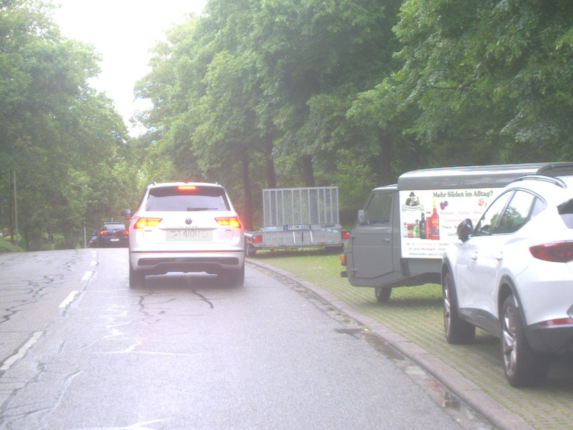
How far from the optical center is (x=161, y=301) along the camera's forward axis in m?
17.6

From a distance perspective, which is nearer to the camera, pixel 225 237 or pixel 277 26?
pixel 225 237

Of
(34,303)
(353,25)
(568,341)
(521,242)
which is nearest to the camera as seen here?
(568,341)

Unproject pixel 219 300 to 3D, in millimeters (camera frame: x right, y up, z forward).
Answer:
(-911, -1162, 17858)

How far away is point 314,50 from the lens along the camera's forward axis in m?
46.5

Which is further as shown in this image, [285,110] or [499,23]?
[285,110]

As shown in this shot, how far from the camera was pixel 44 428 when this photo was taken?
830 centimetres

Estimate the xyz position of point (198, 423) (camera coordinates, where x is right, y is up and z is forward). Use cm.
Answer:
(-57, -135, 854)

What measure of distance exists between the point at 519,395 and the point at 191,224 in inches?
420

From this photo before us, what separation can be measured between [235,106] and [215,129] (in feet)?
4.62

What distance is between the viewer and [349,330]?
46.5 feet

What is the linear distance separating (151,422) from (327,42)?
33.8 meters

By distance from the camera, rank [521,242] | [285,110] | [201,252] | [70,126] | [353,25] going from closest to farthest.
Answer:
[521,242] → [201,252] → [353,25] → [285,110] → [70,126]

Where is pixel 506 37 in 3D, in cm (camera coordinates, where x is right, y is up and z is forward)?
(321, 258, 1915)

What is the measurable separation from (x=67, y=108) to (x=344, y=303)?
50.0 metres

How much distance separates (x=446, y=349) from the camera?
11863mm

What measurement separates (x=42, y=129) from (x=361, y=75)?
30.0 metres

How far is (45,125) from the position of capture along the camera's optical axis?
2676 inches

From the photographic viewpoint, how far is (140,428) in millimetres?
8351

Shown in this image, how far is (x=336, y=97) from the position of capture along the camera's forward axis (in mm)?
41339

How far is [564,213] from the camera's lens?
929cm

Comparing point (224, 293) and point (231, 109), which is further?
point (231, 109)

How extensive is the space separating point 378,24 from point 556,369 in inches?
1280
